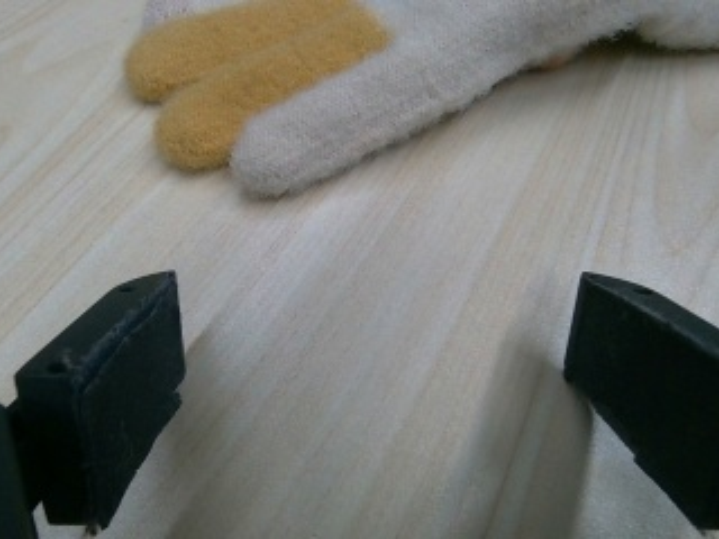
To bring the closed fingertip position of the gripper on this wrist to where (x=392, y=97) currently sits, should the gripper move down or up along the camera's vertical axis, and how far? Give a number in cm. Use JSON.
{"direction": "up", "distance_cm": 5.1}

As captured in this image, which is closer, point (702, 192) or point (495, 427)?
point (495, 427)

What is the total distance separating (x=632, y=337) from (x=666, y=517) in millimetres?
46

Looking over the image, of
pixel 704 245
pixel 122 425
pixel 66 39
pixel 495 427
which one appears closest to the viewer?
pixel 122 425

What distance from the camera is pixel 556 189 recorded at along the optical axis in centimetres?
13.0

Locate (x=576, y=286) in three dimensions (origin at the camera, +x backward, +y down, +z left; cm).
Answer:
(-11.7, 0.4, -5.1)

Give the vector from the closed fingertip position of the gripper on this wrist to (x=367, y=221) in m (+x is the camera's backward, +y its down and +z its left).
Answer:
(-0.008, -0.020, 0.001)

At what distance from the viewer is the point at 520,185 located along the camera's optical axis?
130 mm

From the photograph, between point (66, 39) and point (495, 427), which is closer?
point (495, 427)

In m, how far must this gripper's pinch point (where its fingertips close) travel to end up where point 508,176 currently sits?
0.051

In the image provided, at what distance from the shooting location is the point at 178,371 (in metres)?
0.091

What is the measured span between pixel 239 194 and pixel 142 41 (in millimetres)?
57

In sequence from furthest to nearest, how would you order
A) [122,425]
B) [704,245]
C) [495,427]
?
[704,245], [495,427], [122,425]

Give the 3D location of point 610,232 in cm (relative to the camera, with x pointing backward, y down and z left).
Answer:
(-12.5, -0.9, -6.2)

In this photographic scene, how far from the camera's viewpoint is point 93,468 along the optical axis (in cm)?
6.1

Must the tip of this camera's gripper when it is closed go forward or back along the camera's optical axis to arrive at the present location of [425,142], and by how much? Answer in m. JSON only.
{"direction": "forward", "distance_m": 0.021}

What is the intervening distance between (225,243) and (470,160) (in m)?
0.068

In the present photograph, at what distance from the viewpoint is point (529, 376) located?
10.7 centimetres

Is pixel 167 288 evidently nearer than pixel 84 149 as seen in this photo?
Yes

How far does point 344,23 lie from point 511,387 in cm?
10.0

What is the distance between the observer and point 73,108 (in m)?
0.134

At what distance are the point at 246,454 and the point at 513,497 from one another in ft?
0.173

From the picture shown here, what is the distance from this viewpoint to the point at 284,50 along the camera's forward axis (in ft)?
0.415

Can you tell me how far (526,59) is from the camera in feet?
0.438

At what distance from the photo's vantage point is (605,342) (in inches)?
3.18

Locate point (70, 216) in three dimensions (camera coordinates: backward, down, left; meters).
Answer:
(-0.118, -0.013, 0.072)
